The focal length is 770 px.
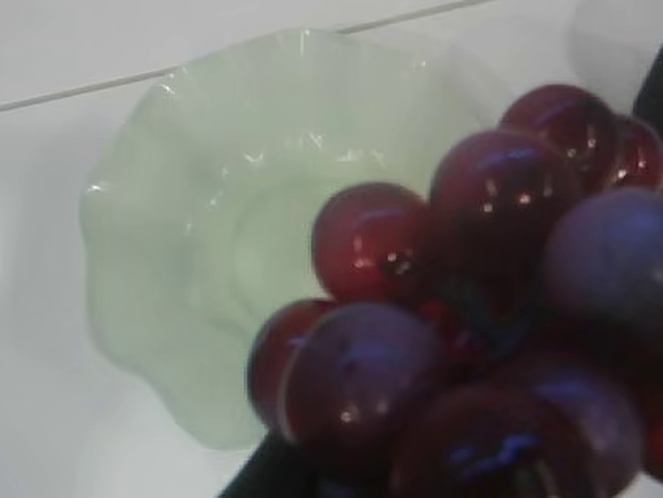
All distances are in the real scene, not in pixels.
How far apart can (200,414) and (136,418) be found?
0.111ft

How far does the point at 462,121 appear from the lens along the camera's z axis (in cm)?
39.0

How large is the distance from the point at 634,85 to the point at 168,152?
0.878 feet

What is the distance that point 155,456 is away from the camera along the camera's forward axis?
0.401 m

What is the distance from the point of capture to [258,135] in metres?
0.431

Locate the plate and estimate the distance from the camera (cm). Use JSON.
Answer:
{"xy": [235, 227], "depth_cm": 43.3}

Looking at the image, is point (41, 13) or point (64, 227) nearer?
point (64, 227)

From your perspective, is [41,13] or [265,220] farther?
[41,13]

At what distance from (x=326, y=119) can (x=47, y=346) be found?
0.195 meters

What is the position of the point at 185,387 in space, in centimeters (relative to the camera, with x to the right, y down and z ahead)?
(-7.7, 7.3, 41.0)

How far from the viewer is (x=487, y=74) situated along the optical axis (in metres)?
0.453

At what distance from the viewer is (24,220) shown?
0.454 meters

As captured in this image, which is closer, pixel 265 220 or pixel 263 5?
pixel 265 220

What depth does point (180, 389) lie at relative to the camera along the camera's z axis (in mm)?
410

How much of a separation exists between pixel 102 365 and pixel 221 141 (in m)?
0.136

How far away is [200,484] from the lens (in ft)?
1.293

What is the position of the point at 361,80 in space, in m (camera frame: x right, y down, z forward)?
(0.017, -0.091, 0.415)

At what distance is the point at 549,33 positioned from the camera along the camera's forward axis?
458 millimetres
